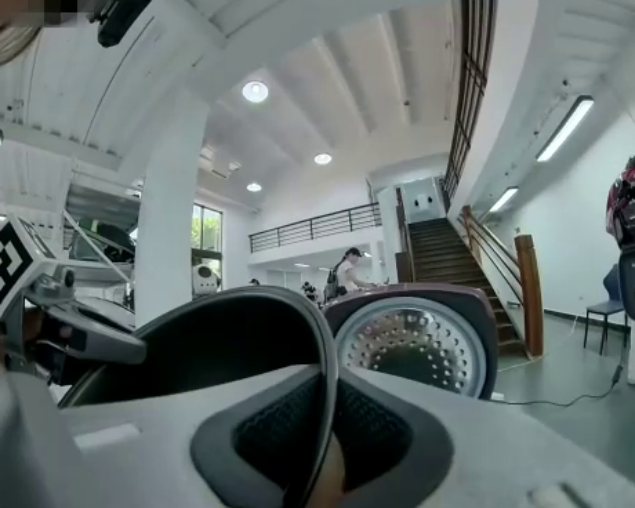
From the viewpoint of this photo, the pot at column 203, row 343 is 0.18 metres away.
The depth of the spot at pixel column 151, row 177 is 1.01 metres.
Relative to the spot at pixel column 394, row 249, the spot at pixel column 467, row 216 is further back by 1.19 metres.
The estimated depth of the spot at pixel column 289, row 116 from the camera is 5.14 metres.
